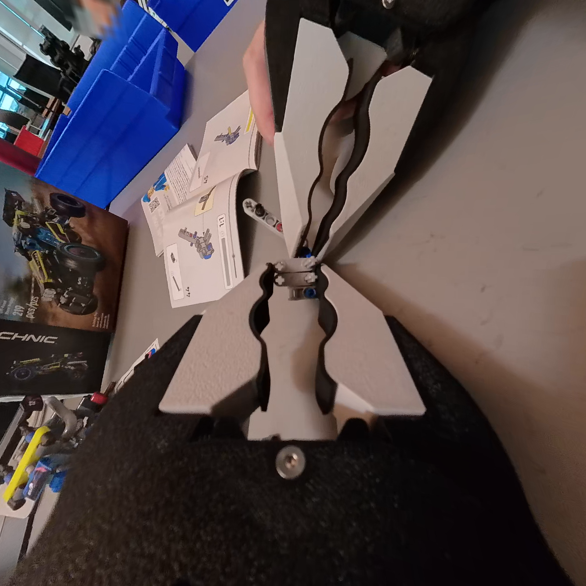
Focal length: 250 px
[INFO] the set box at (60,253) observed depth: 29.3 centimeters.
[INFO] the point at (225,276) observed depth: 20.7 centimeters.
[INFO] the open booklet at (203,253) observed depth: 22.1 centimeters.
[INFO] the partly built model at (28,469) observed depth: 18.8 centimeters.
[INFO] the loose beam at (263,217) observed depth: 15.0 centimeters.
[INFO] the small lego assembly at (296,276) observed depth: 13.8 centimeters.
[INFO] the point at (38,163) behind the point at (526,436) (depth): 37.2 centimeters.
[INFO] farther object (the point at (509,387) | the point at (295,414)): The point at (295,414).
